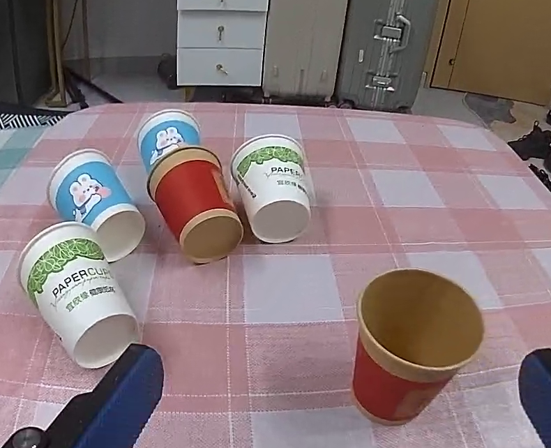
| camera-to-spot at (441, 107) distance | 2.05 m |
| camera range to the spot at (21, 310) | 0.31 m |
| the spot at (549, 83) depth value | 2.27 m |
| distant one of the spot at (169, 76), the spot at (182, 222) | The spot at (169, 76) |
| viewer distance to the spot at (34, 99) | 1.67 m |
